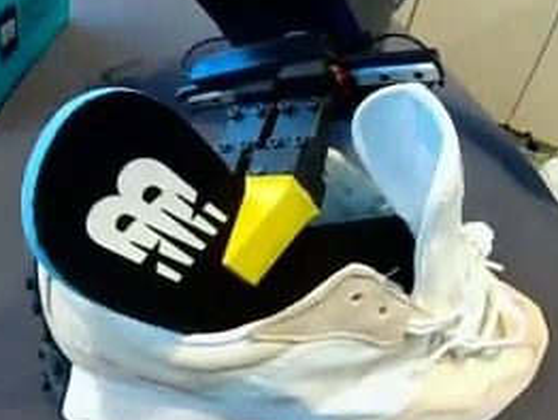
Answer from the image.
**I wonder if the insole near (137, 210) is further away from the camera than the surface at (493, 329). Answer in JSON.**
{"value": false}

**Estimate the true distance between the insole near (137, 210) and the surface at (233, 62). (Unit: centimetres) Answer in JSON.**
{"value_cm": 10.9}

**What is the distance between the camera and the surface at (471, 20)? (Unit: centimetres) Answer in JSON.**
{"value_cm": 203.3}

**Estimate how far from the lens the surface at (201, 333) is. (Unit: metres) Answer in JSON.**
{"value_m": 0.157}

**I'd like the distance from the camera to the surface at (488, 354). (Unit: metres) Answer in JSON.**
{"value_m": 0.213}

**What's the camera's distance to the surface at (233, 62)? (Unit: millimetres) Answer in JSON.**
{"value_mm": 209}

